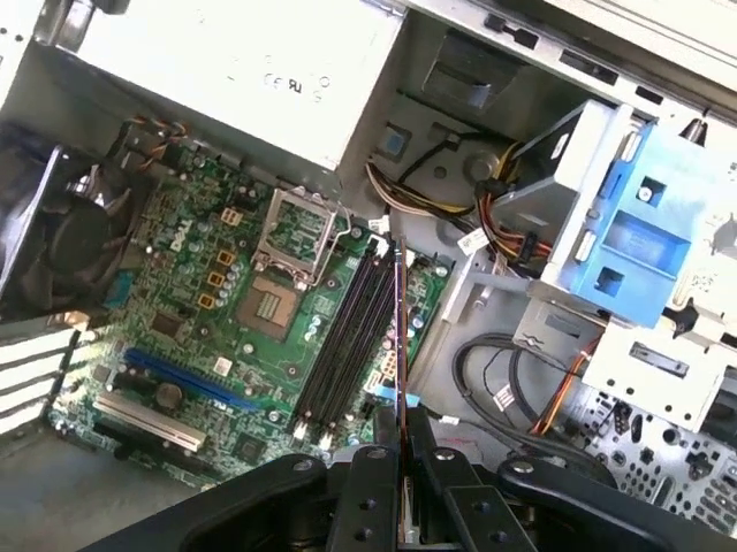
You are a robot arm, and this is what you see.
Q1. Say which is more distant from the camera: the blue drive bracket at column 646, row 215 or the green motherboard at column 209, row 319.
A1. The green motherboard

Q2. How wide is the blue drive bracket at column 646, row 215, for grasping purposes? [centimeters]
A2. ~4.5 centimeters

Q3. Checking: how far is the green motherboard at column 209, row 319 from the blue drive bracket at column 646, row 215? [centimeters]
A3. ~29.7 centimeters

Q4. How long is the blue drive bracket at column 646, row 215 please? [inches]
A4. ~3.2 inches

